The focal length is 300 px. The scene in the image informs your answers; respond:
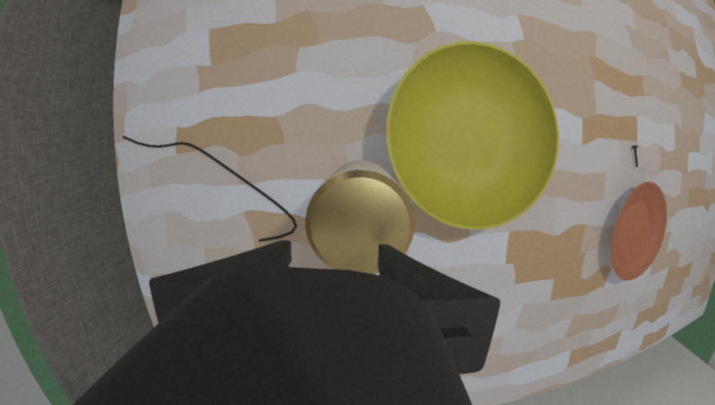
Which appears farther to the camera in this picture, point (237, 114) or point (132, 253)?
point (132, 253)

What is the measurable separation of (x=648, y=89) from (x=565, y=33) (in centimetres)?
17.5

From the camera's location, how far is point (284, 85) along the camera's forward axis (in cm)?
27.2

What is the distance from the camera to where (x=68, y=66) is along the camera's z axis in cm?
24.2

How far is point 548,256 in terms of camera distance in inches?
11.84

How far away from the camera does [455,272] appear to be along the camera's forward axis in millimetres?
305

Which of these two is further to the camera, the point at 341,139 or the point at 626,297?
the point at 626,297

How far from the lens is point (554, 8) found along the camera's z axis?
243mm

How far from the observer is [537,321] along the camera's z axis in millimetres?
318

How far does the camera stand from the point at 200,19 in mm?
256

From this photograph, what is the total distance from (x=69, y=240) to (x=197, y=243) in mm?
215

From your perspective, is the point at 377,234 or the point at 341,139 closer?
the point at 377,234

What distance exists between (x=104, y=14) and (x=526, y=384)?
89.1 cm

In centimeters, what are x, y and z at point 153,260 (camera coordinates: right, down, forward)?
(-26.1, 7.4, 31.3)

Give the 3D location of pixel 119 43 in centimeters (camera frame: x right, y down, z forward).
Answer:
(-31.2, -20.8, 25.9)

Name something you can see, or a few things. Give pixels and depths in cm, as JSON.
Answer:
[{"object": "bolt", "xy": [635, 153], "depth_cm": 26.7}, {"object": "plate", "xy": [639, 231], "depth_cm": 28.8}, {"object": "can", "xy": [358, 217], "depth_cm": 17.0}, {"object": "bowl", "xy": [472, 135], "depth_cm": 27.3}]

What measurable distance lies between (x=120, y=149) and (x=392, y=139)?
331 millimetres

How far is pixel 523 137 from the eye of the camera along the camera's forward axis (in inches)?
10.40
